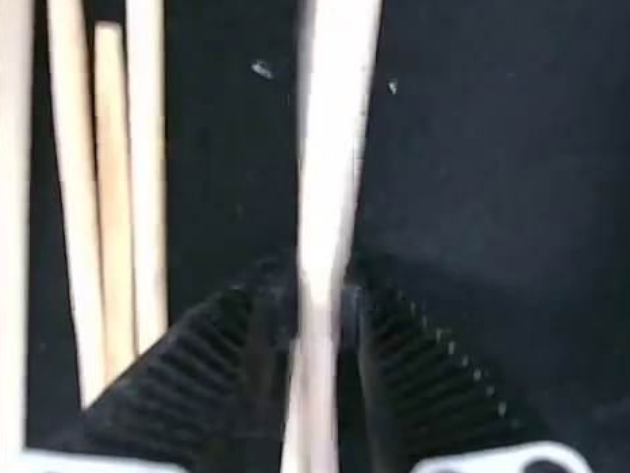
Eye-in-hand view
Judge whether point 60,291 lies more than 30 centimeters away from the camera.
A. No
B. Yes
A
